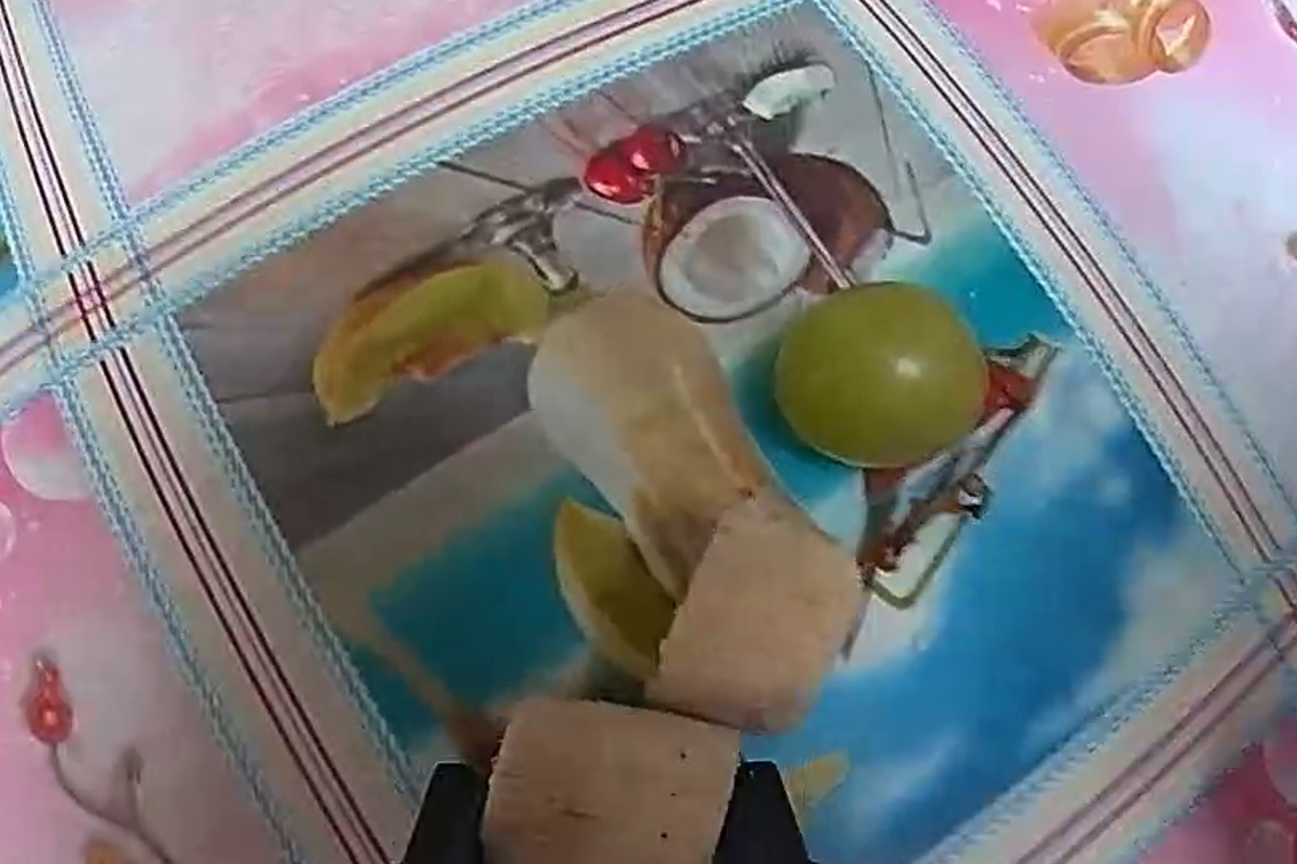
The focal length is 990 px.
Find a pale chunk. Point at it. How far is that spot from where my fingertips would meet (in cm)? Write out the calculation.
Where the fingertips would meet: pixel (599, 793), depth ≈ 13.1 cm
Pale chunk: pixel (613, 826), depth ≈ 10.3 cm
Ahead = object depth - fingertip depth = 10.3 - 13.1 = -2.8 cm
Right of the fingertips ≈ 0.2 cm
Down from the fingertips ≈ -0.4 cm
Straight-line distance = √(ahead² + right² + down²) = √((-2.8)² + 0.2² + (-0.4)²) = 2.8 cm
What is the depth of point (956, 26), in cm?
15.9
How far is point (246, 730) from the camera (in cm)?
12.8
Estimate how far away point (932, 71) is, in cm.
15.6
